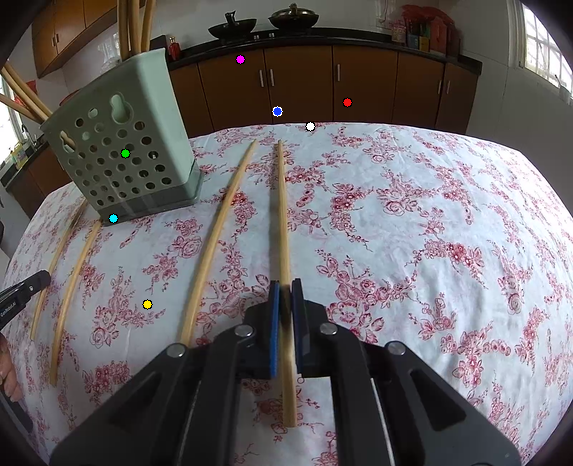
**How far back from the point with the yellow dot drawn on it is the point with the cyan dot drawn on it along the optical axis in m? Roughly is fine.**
0.06 meters

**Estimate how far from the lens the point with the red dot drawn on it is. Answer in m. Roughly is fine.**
1.11 meters

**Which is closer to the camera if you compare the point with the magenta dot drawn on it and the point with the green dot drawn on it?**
The point with the green dot drawn on it

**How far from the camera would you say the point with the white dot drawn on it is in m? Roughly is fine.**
0.27 meters

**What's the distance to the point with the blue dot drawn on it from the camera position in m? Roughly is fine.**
1.15 meters

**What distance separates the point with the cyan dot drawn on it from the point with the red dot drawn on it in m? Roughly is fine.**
1.32 meters

